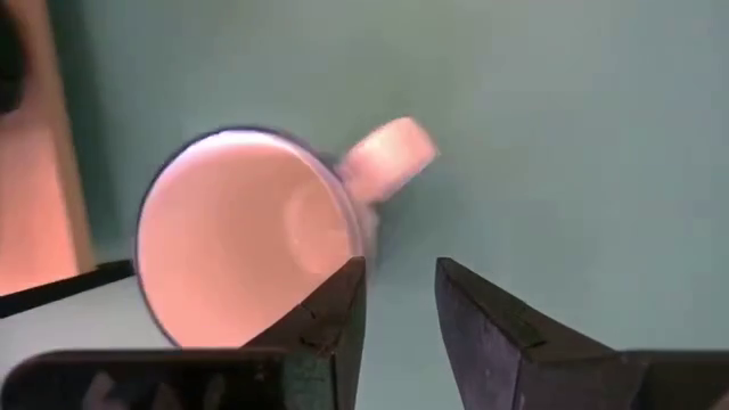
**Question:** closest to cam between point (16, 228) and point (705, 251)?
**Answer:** point (705, 251)

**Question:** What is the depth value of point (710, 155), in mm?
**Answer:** 174

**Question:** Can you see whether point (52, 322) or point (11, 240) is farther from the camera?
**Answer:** point (52, 322)

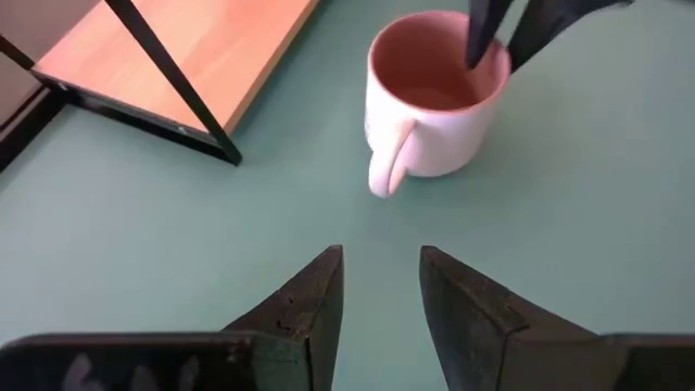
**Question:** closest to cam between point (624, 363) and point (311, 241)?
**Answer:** point (624, 363)

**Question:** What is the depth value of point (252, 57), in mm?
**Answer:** 290

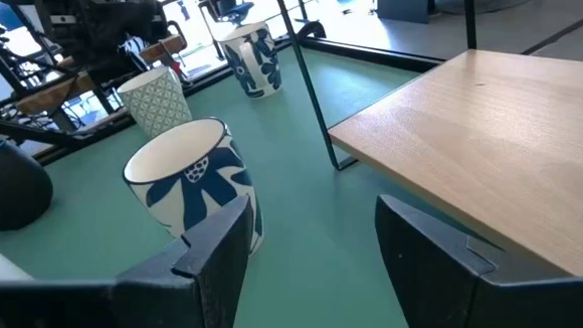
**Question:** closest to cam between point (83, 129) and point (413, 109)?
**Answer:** point (413, 109)

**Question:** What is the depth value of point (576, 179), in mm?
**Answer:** 185

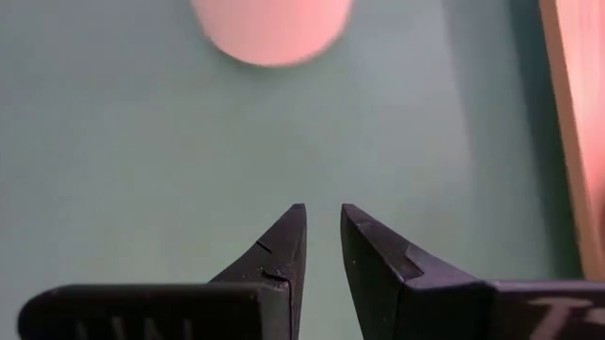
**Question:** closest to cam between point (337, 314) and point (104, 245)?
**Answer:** point (104, 245)

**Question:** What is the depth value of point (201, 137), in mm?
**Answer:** 220

